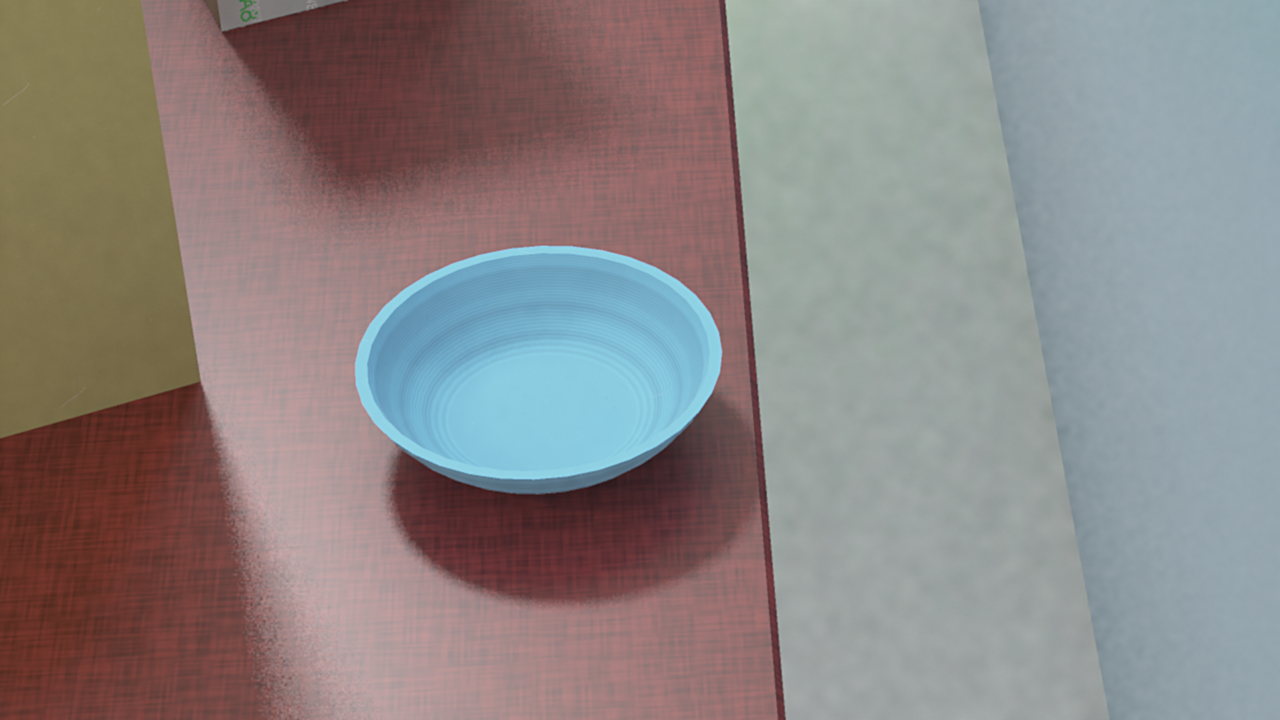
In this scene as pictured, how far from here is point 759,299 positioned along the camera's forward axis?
2.06 meters

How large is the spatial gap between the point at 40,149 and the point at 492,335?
13.1cm

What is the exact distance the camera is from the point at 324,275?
0.96 metres

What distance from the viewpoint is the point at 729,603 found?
33.56 inches

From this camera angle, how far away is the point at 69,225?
0.88 metres

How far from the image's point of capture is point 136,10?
85.2 centimetres

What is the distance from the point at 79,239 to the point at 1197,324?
65.6 centimetres

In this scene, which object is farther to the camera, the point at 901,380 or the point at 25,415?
the point at 901,380

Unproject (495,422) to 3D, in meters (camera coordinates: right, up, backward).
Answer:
(-0.037, -0.016, -0.902)

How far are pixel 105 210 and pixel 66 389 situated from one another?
5.5 cm

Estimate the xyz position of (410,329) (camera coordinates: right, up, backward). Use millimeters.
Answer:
(-59, 8, -912)

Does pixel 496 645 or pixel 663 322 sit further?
pixel 663 322

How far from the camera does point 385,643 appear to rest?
2.778 ft

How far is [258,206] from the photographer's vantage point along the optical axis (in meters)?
0.98

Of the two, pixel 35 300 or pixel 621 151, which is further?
pixel 621 151

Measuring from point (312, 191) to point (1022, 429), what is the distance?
1023 millimetres

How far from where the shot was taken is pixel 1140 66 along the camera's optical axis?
61.28 inches
